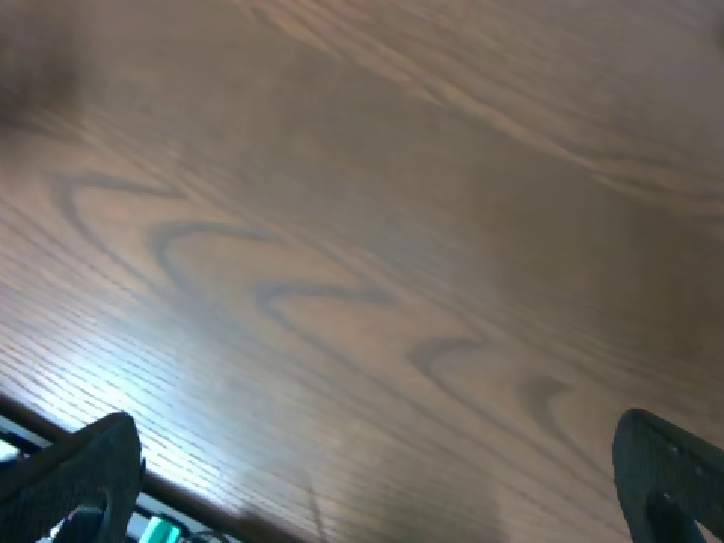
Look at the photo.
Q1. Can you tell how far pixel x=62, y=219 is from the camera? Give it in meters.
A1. about 0.405m

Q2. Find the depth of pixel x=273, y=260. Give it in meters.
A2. about 0.403m

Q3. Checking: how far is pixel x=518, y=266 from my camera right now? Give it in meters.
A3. about 0.408m

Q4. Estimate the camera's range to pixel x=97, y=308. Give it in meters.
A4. about 0.390m

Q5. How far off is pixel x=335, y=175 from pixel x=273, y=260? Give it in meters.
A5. about 0.090m

